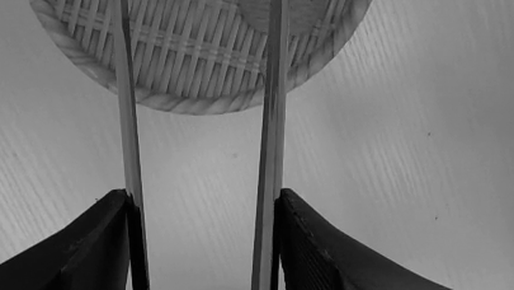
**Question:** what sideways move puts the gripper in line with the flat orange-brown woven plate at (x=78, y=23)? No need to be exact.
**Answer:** 0.06 m left.

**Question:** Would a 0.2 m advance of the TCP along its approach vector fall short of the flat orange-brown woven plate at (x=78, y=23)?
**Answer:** No.

